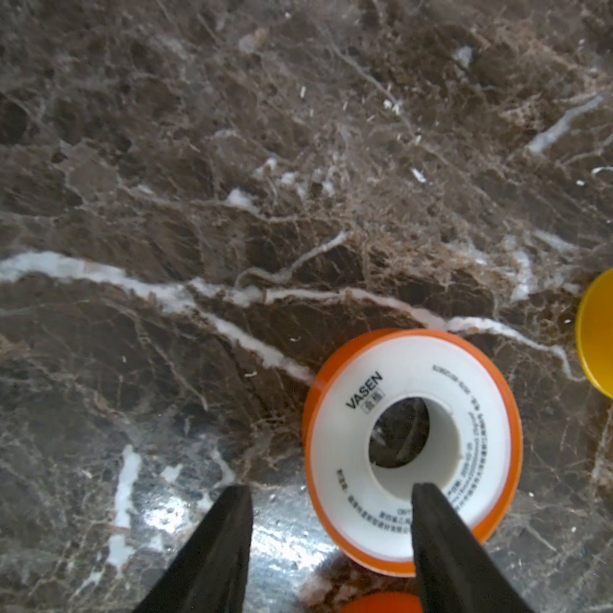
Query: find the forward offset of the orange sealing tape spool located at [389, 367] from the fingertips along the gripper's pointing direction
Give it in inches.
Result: 1.1 inches
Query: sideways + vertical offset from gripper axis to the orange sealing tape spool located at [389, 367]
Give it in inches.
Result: 0.8 inches to the right, 0.8 inches up
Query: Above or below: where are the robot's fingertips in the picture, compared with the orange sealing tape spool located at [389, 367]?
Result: Below
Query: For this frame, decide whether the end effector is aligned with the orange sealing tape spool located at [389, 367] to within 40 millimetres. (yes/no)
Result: Yes
